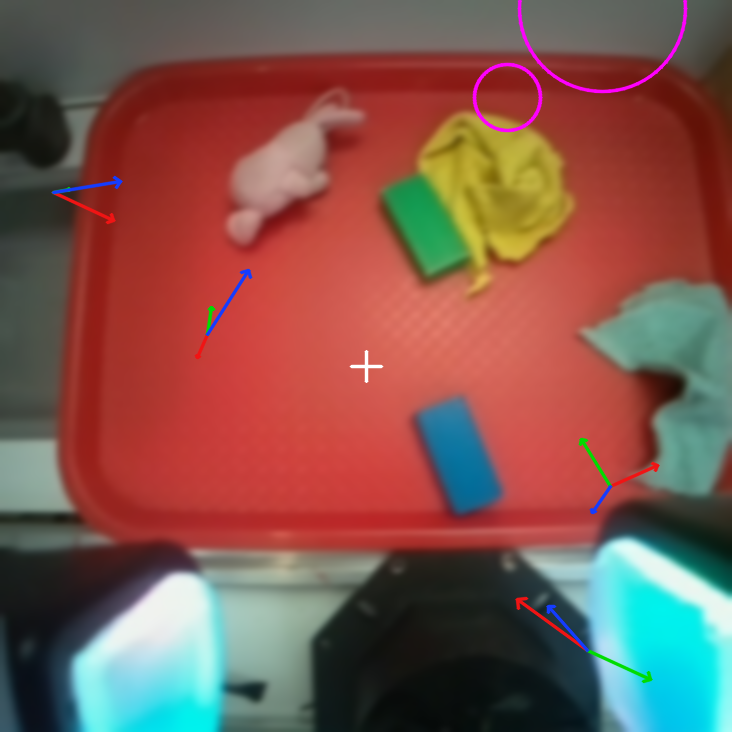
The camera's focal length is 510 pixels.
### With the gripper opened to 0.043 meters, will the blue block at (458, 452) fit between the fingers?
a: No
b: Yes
b

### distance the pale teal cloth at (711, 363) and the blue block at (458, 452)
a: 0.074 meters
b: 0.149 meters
b

